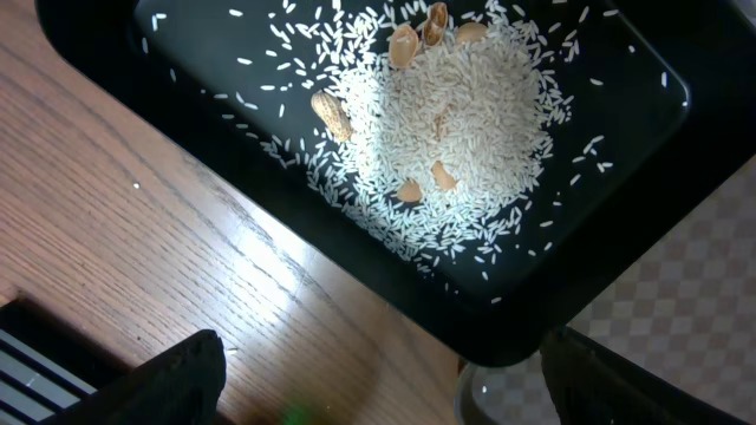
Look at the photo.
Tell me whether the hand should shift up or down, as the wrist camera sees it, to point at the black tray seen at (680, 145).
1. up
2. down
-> 1.
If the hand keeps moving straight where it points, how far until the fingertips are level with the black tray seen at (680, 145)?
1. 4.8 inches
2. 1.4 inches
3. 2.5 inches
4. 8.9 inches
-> 1.
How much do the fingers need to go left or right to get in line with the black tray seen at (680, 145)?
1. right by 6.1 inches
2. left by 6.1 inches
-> 1.
